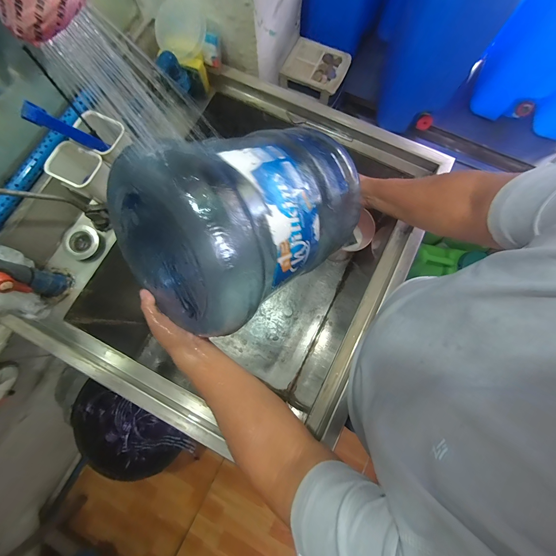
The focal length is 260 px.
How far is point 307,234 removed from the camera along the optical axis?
14.51 inches

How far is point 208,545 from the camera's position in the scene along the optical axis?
1122 millimetres

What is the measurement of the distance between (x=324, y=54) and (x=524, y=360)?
2.831ft

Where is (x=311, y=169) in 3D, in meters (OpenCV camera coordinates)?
(0.049, -0.159, 0.378)

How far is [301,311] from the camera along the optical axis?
0.89 meters

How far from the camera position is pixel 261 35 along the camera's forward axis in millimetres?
549

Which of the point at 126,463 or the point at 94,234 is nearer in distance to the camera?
the point at 94,234

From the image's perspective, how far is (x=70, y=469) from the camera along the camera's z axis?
1.13 metres

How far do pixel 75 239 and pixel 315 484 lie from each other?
0.59 m

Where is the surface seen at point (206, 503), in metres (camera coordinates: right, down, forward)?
(-0.330, 1.041, 1.191)

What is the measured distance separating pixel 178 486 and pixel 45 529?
478 mm

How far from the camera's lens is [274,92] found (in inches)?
22.91

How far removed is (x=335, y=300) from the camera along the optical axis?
0.89 metres

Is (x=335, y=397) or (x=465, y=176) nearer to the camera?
(x=465, y=176)

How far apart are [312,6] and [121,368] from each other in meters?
0.97

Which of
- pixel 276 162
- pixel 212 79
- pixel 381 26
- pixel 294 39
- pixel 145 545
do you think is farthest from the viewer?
pixel 145 545

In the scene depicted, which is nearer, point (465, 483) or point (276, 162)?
point (465, 483)

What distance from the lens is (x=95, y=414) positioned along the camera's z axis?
2.617 feet

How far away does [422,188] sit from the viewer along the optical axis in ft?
1.40

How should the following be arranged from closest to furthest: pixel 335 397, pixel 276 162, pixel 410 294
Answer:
1. pixel 276 162
2. pixel 410 294
3. pixel 335 397

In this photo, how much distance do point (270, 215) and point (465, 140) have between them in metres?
0.89

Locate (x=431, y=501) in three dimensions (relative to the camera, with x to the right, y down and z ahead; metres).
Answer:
(0.107, 0.156, 0.180)

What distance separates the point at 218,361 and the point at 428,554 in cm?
30.0
